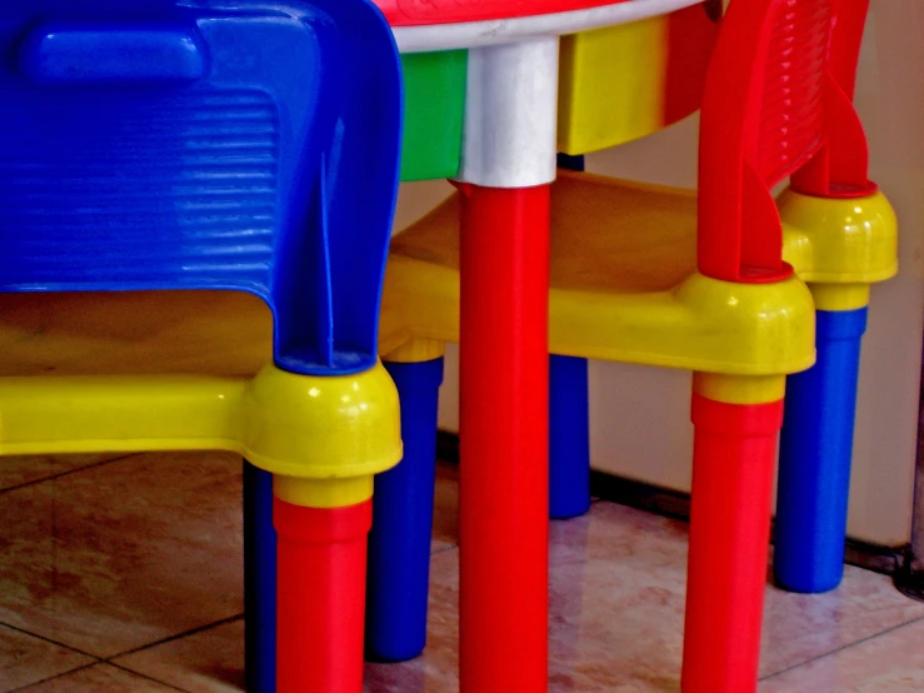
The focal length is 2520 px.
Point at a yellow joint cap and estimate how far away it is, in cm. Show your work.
Position in the image: (839, 238)
Endpoints: (783, 225), (897, 250)
Size in pixels = √((897 - 783)² + (250 - 225)²) = 117 px
Actual size ≈ 7.5 cm
Distance = focal length × actual size / size in pixels = 2520 × 7.5 / 117 = 161.5 cm
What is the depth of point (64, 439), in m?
1.237
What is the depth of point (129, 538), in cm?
181.2
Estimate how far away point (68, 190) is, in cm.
119.2
